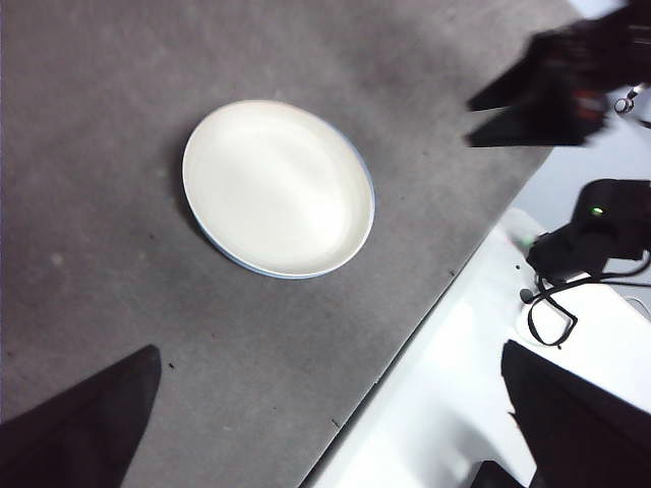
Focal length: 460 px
Q1. What's the approach-axis offset to the white plate at (277, 188) from the fingertips, in cm? No need to be exact.
A1. 39

Q2. If the end effector travels 20 cm straight along where it's pointed, does it stop short of the blue plate at (228, 253)?
A2. Yes

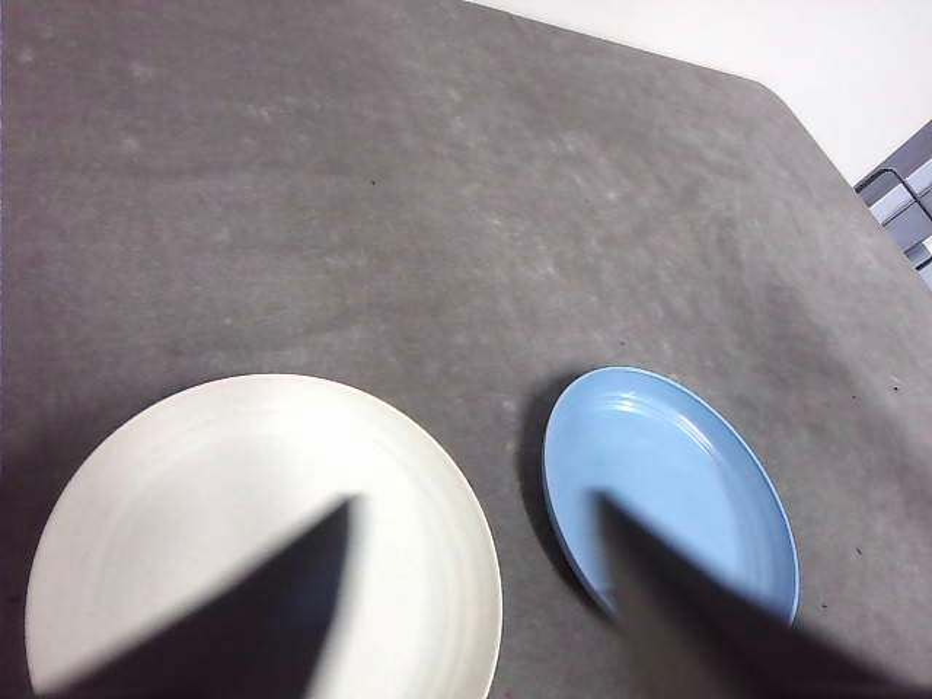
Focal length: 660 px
Q3. What's the approach-axis offset to the blue plate at (670, 487) from the fingertips, in cm? No need to be exact.
A3. 29

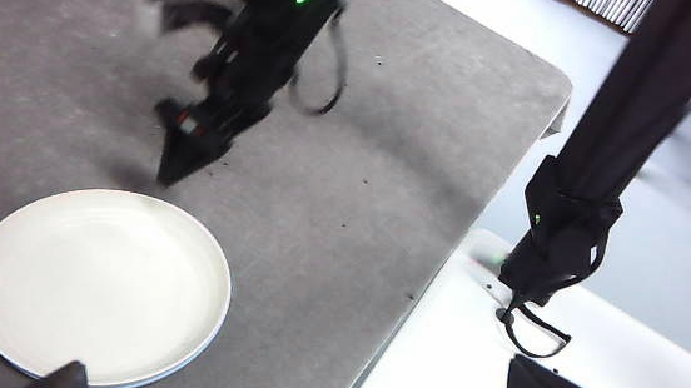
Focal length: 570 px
Q4. What's the approach-axis offset to the white plate at (95, 283) from the fingertips, in cm? No need to be exact.
A4. 35

